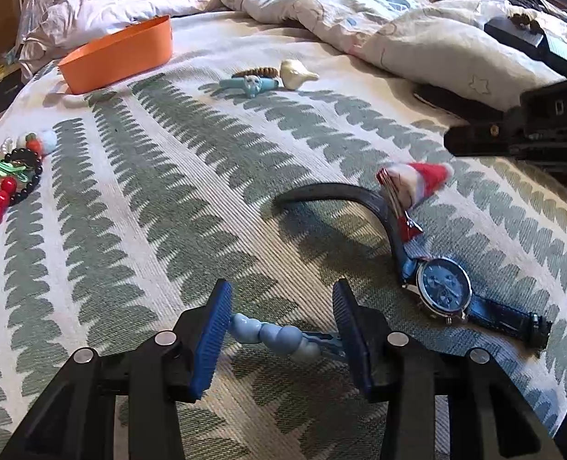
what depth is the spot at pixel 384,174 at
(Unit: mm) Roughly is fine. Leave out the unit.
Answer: 154
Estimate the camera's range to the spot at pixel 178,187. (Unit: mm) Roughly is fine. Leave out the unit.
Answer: 182
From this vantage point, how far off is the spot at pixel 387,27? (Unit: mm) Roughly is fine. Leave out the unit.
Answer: 315
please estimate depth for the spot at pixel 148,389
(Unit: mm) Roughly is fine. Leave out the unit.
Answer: 56
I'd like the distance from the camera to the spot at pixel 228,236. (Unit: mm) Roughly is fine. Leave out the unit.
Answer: 159
